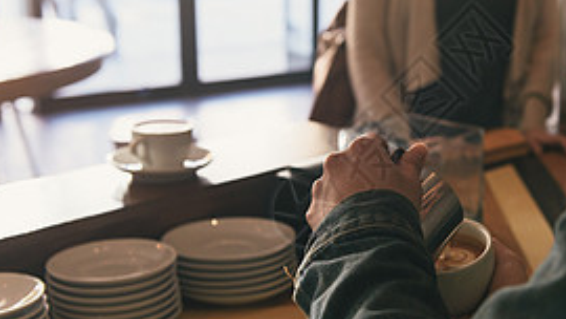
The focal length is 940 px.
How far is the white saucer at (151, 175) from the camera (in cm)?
149.3
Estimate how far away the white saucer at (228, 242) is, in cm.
142.0
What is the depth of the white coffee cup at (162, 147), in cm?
148.4
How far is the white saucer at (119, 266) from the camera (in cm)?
129.3
